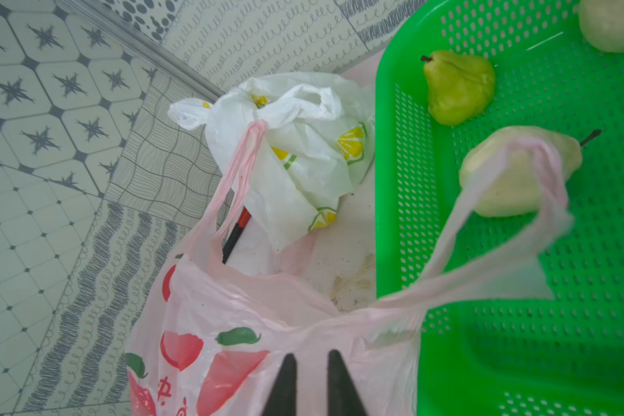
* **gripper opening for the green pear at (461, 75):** 3 inches.
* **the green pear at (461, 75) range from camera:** 10 inches.
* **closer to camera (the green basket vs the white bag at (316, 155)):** The green basket.
